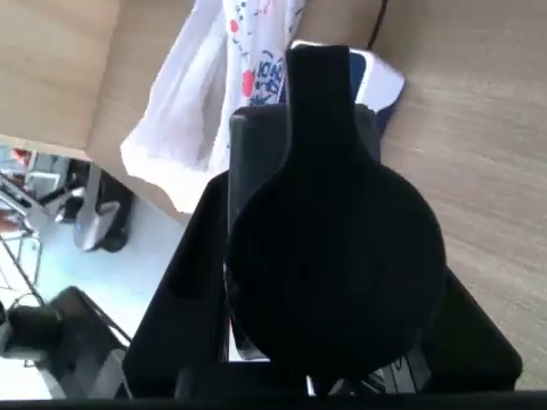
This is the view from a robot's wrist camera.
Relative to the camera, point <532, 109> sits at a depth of 267 mm.
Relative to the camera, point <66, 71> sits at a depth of 709 mm.
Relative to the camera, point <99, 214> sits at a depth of 1833 mm.
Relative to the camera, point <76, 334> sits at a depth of 619 mm.
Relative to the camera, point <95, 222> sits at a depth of 1824 mm.
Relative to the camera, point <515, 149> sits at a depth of 270 mm.
